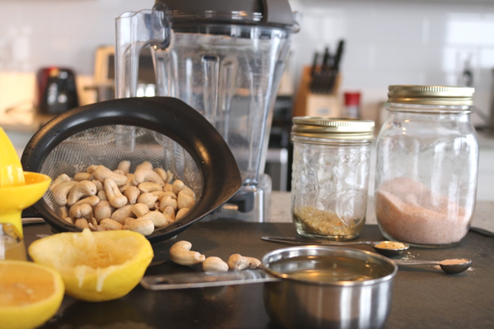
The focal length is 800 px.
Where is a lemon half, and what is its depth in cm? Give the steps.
Position in the image: (95, 261)
Opposite edges: (30, 255), (146, 266)
Size in pixels = √((146 − 30)² + (266 − 255)²) = 117 px
Real size ≈ 7.8 cm
Distance = focal length × real size / size in pixels = 800 × 7.8 / 117 = 53.3 cm
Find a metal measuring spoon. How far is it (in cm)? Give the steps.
Position in the image: (381, 249)
Opposite edges: (261, 238), (407, 247)
Size in pixels = √((407 − 261)² + (247 − 238)²) = 146 px
Real size ≈ 11.9 cm
Distance = focal length × real size / size in pixels = 800 × 11.9 / 146 = 65.2 cm
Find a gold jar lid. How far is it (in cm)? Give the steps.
Position in the image: (431, 94)
Opposite edges: (388, 94), (473, 95)
Size in pixels = √((473 − 388)² + (95 − 94)²) = 85 px
Real size ≈ 7.0 cm
Distance = focal length × real size / size in pixels = 800 × 7.0 / 85 = 65.9 cm
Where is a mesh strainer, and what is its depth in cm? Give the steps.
Position in the image: (137, 145)
Opposite edges: (28, 143), (234, 159)
Size in pixels = √((234 − 28)² + (159 − 143)²) = 207 px
Real size ≈ 17.4 cm
Distance = focal length × real size / size in pixels = 800 × 17.4 / 207 = 67.2 cm
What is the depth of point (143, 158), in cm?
70.1
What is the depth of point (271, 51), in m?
0.77
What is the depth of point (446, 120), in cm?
67.8
